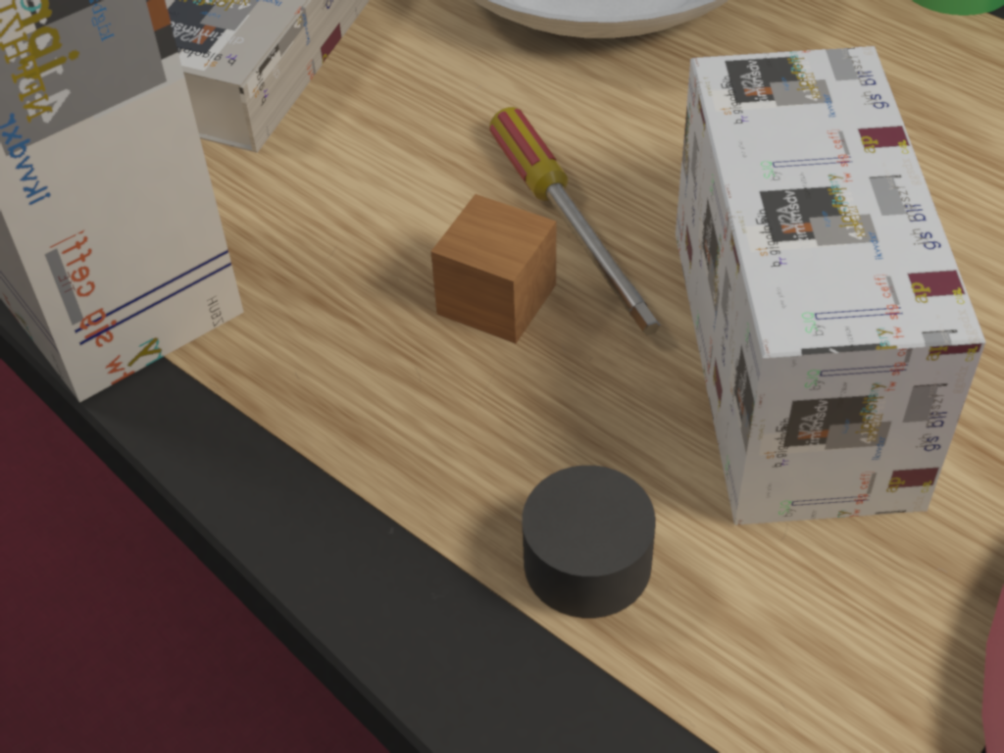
Check which of the screwdriver near [552, 188] and point [15, 179] is farther from the camera.
Answer: screwdriver near [552, 188]
Quick one: the block near [494, 268] or the box near [819, 287], which is farther out from the camera?
Answer: block
Compare the cap near [588, 541] with point [17, 391]: which one is closer to the camera?
Answer: cap near [588, 541]
Point [961, 448]: more than 60cm from the lens or not? True or false?
Answer: False.
Please identify which of point [922, 414] and point [698, 279] is nearest the camera.
Answer: point [922, 414]
Find the distance between point [24, 187] and the camera. In centimeters, please. No need to be exact. Just the number.
Answer: 42
